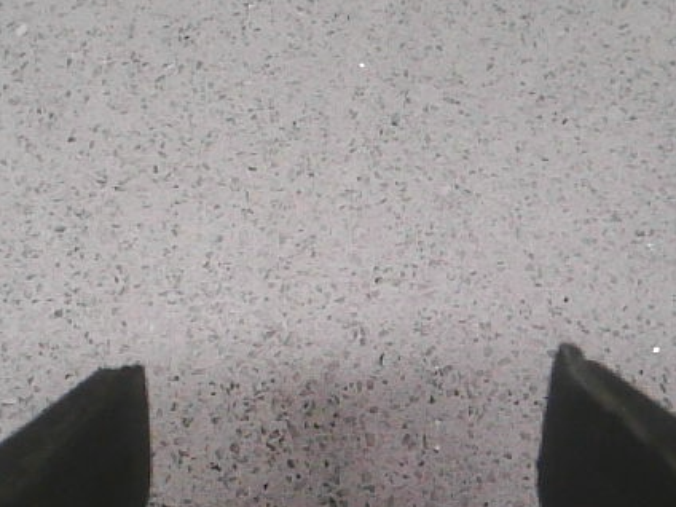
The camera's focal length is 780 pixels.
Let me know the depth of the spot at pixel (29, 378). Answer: It's about 24.2 centimeters away.
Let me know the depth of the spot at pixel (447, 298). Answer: It's about 25.8 centimeters away.
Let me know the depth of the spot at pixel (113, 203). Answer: It's about 26.8 centimeters away.
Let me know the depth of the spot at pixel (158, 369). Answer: It's about 24.5 centimeters away.
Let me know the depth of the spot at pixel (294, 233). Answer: It's about 26.6 centimeters away.
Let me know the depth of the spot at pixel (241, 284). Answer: It's about 25.7 centimeters away.
